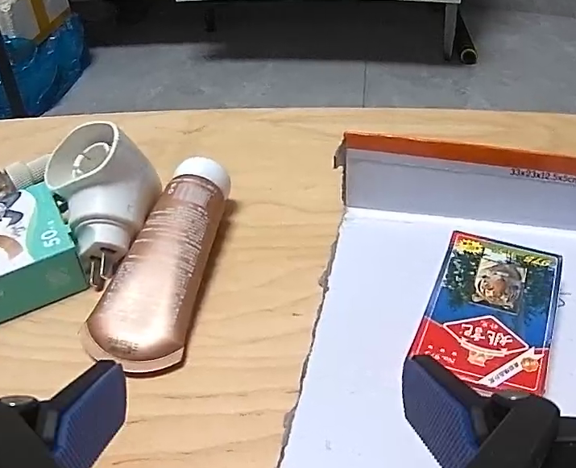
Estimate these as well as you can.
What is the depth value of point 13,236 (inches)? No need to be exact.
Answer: 11
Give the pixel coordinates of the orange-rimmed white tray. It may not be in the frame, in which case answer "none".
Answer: 527,159
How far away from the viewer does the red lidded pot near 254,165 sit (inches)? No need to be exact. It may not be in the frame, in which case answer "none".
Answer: none
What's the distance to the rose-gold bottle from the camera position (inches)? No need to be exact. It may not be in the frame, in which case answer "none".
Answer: 11
